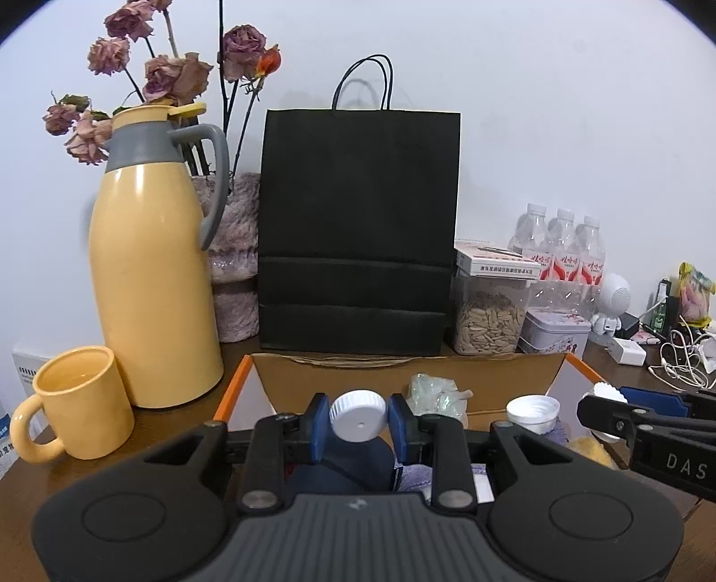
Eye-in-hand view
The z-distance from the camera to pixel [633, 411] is 11 centimeters.
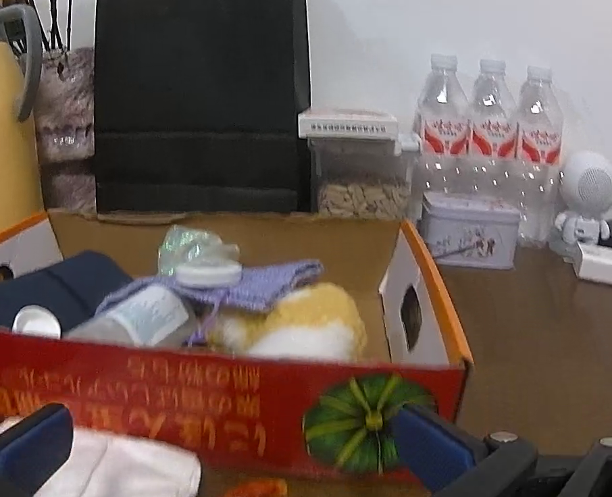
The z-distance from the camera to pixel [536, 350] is 36 centimeters.
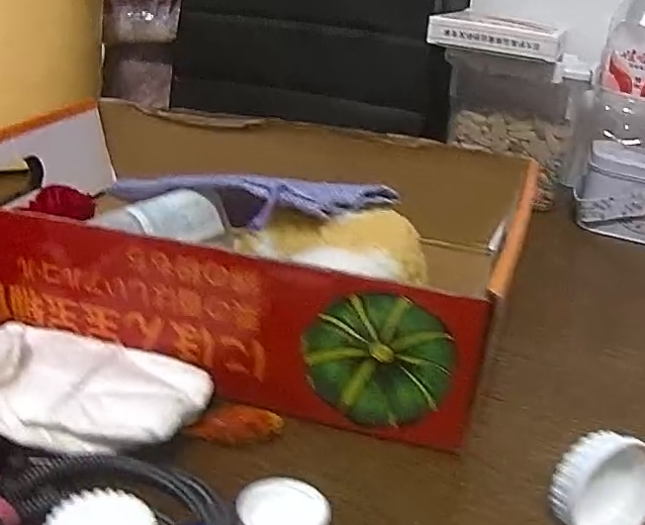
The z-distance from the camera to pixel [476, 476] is 27 centimeters.
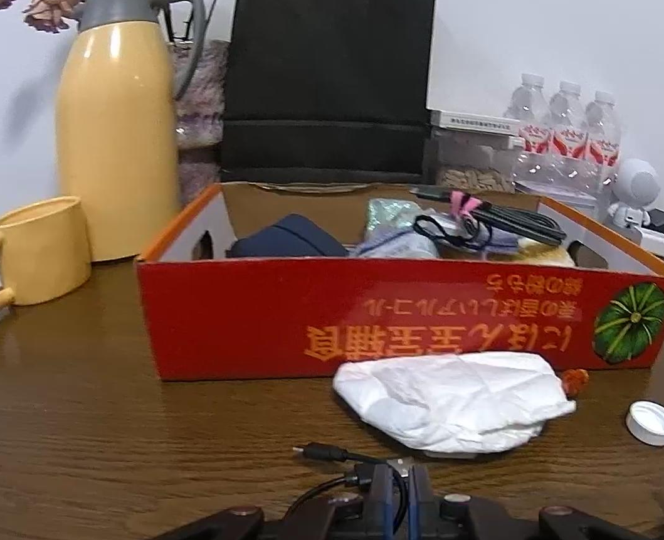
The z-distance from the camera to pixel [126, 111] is 42 centimeters.
